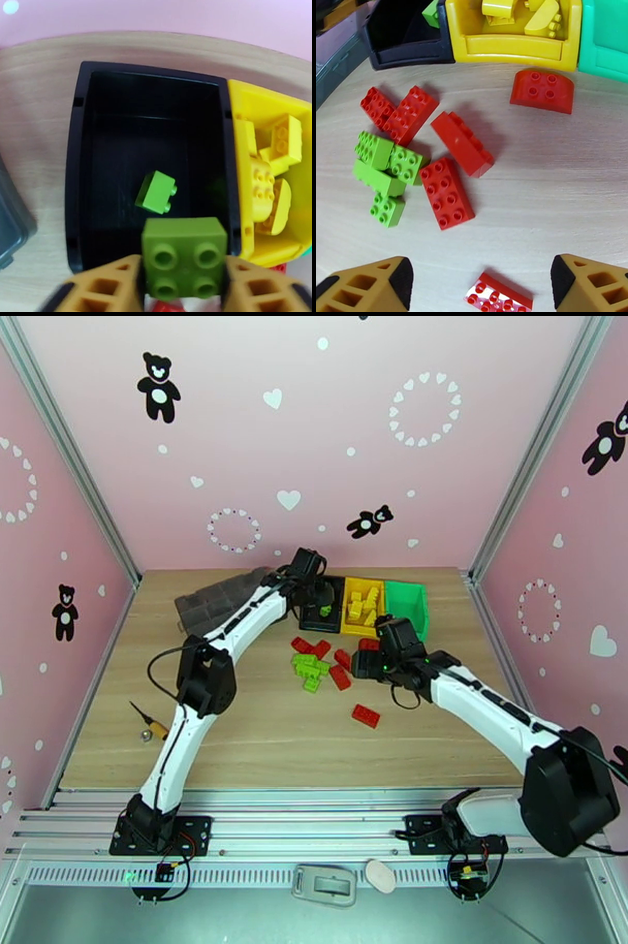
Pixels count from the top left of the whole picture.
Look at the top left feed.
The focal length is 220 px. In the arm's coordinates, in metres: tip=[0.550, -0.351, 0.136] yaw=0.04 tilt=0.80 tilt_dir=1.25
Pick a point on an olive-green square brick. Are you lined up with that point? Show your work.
Olive-green square brick: at (185, 253)
Where the gripper would land if lowered straight down: (186, 264)
Offset right in the picture ≈ -0.006 m
Offset up in the picture ≈ 0.008 m
Picture right, in the arm's axes = (cos(yaw), sin(yaw)) = (cos(0.04), sin(0.04)) = (0.999, 0.040)
Picture up, in the arm's axes = (-sin(yaw), cos(yaw)) = (-0.040, 0.999)
Move = offset right × picture right + offset up × picture up = -0.006 × (0.999, 0.040) + 0.008 × (-0.040, 0.999) = (-0.006, 0.008) m
New position = tip + move = (0.550, -0.351) + (-0.006, 0.008) = (0.544, -0.343) m
Distance to move = √((-0.006)² + 0.008²) = 0.010 m
Lined up (within 0.02 m)? 0.010 < 0.02, so yes
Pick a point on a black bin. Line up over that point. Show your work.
Black bin: at (74, 151)
Where the gripper would land if lowered straight down: (186, 264)
Offset right in the picture ≈ -0.058 m
Offset up in the picture ≈ 0.058 m
Picture right, in the arm's axes = (cos(yaw), sin(yaw)) = (cos(0.04), sin(0.04)) = (0.999, 0.040)
Picture up, in the arm's axes = (-sin(yaw), cos(yaw)) = (-0.040, 0.999)
Move = offset right × picture right + offset up × picture up = -0.058 × (0.999, 0.040) + 0.058 × (-0.040, 0.999) = (-0.060, 0.056) m
New position = tip + move = (0.550, -0.351) + (-0.060, 0.056) = (0.490, -0.295) m
Distance to move = √((-0.060)² + 0.056²) = 0.082 m
Lined up before the move (within 0.02 m)? 0.082 ≥ 0.02, so no
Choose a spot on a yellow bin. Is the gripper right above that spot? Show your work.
Yellow bin: at (263, 96)
Where the gripper would land if lowered straight down: (186, 264)
Offset right in the picture ≈ 0.091 m
Offset up in the picture ≈ 0.124 m
Picture right, in the arm's axes = (cos(yaw), sin(yaw)) = (cos(0.04), sin(0.04)) = (0.999, 0.040)
Picture up, in the arm's axes = (-sin(yaw), cos(yaw)) = (-0.040, 0.999)
Move = offset right × picture right + offset up × picture up = 0.091 × (0.999, 0.040) + 0.124 × (-0.040, 0.999) = (0.086, 0.128) m
New position = tip + move = (0.550, -0.351) + (0.086, 0.128) = (0.636, -0.223) m
Distance to move = √(0.086² + 0.128²) = 0.154 m
Lined up (within 0.02 m)? 0.154 ≥ 0.02, so no
